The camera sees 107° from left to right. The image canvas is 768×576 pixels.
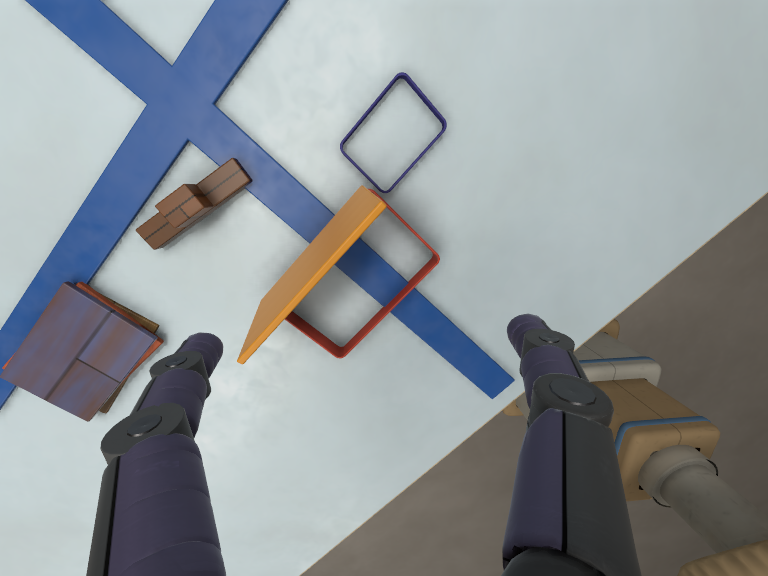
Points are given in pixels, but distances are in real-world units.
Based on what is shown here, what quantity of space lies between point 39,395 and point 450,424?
604 mm

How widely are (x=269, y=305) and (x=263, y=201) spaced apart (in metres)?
0.138

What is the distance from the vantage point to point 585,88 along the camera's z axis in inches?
13.40

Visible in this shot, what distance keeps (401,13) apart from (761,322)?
90.59 inches

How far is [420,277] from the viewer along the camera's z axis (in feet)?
1.230

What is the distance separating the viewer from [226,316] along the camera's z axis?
0.398 meters

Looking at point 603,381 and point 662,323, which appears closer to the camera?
point 603,381

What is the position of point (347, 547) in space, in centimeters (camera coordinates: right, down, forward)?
(-22.9, 163.0, 179.1)

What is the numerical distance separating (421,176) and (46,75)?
1.360 ft

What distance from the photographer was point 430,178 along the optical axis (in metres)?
0.360

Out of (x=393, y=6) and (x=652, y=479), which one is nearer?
(x=393, y=6)

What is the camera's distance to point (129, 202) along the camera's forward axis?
0.338m

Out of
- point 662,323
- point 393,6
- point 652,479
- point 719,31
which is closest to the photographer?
point 393,6

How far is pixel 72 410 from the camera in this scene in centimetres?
40.5

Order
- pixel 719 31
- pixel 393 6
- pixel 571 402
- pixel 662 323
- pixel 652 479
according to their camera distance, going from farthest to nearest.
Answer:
1. pixel 662 323
2. pixel 652 479
3. pixel 719 31
4. pixel 393 6
5. pixel 571 402

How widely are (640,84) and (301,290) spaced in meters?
0.463

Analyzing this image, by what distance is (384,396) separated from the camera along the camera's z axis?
1.512ft

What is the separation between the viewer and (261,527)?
0.535m

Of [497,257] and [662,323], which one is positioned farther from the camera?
[662,323]

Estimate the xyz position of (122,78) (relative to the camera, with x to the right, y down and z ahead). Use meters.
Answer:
(-0.275, -0.221, 0.300)

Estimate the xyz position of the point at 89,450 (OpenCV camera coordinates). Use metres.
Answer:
(-0.468, 0.258, 0.453)

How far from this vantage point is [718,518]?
0.455 meters

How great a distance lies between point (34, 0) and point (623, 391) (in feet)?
3.578
